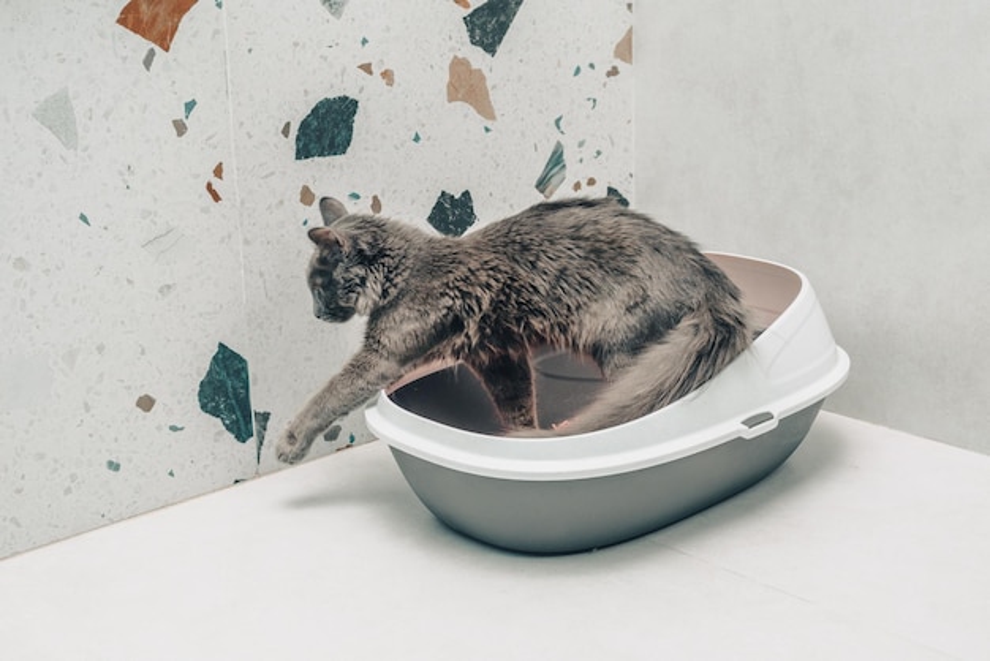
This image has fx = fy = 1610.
[INFO] measured depth of the gray tabby cat near column 521, row 309: 1.70 meters
[INFO] straight-line distance the litter box near column 627, row 453 to the gray litter box base near column 600, row 497: 0.05 meters
